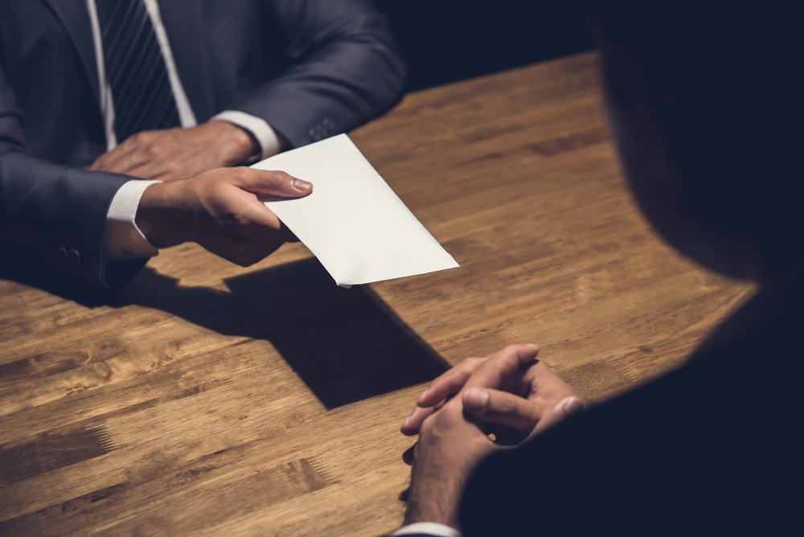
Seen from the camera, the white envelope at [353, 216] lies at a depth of 1.180m.
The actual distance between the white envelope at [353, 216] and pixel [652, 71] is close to 0.363m.
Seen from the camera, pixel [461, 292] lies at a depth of 1.267m.
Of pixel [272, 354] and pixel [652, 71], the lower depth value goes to pixel [652, 71].
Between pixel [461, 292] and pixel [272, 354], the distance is 0.189m.
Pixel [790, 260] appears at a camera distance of 0.905m.
